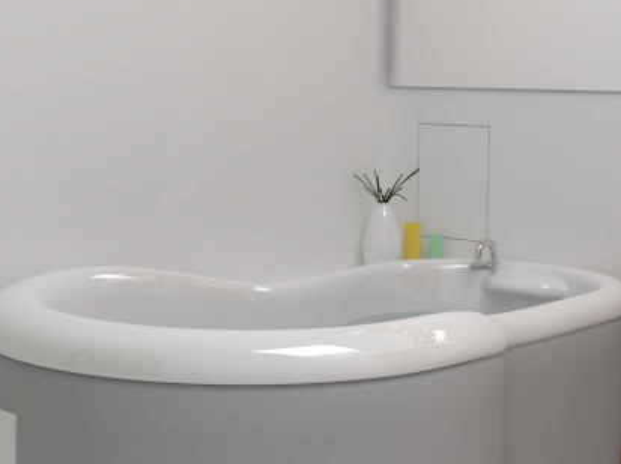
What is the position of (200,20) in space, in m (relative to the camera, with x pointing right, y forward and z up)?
(-0.27, 3.26, 0.52)

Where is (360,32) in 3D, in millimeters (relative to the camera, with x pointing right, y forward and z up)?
(143, 3815, 576)

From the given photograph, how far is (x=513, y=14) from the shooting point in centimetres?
369

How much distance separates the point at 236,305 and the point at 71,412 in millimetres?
932

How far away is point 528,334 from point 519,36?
114 centimetres

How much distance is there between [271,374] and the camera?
2.13 meters

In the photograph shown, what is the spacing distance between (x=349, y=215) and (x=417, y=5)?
0.65 m

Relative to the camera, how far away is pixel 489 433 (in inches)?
96.4

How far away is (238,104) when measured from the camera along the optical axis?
340 centimetres

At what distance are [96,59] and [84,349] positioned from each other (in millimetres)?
995

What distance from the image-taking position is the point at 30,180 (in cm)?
286

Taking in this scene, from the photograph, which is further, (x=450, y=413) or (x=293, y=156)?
(x=293, y=156)

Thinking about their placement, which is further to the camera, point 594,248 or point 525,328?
point 594,248

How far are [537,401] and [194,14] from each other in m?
1.23

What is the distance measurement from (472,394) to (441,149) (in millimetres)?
1608

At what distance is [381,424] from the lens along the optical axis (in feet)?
7.22

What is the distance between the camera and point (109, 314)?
2.87 meters

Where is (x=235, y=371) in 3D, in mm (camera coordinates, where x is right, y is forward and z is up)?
(-119, 2124, -220)

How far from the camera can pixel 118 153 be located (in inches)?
121

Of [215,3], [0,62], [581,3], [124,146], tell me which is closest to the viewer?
[0,62]

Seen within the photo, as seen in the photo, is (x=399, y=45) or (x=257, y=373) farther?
(x=399, y=45)

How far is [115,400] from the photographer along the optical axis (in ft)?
7.09

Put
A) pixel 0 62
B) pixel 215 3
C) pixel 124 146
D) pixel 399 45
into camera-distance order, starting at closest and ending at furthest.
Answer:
pixel 0 62 < pixel 124 146 < pixel 215 3 < pixel 399 45
